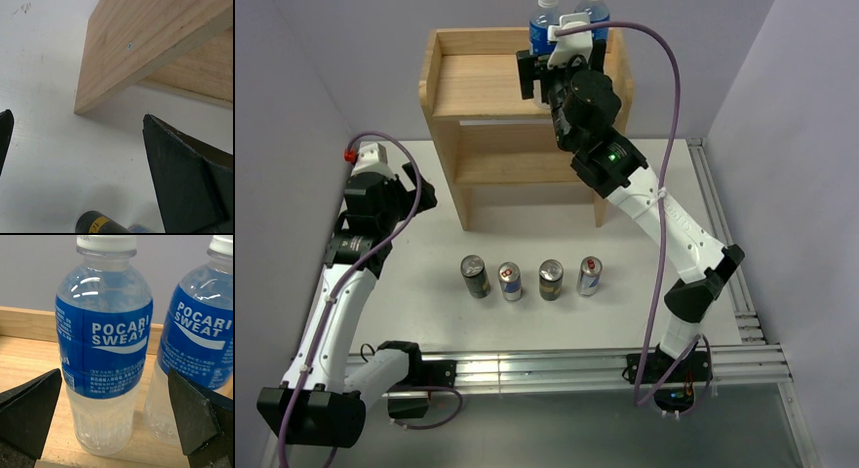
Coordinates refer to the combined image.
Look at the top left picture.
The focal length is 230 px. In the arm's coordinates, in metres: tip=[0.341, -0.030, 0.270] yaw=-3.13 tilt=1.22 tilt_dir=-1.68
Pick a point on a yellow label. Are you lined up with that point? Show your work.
Yellow label: pixel (99, 224)
Going straight down, the gripper lands at: (33, 148)
Gap right in the picture ≈ 0.088 m
Gap up in the picture ≈ -0.103 m
Picture right, in the arm's axes = (cos(yaw), sin(yaw)) = (cos(-3.13), sin(-3.13)) = (-1.000, -0.012)
Picture up, in the arm's axes = (-sin(yaw), cos(yaw)) = (0.012, -1.000)
Move = gap right × picture right + gap up × picture up = 0.088 × (-1.000, -0.012) + (-0.103) × (0.012, -1.000) = (-0.089, 0.102) m
New position = tip + move = (0.341, -0.030) + (-0.089, 0.102) = (0.252, 0.072) m
Distance to move = √((-0.089)² + 0.102²) = 0.135 m
Lined up (within 0.02 m)? 0.135 ≥ 0.02, so no
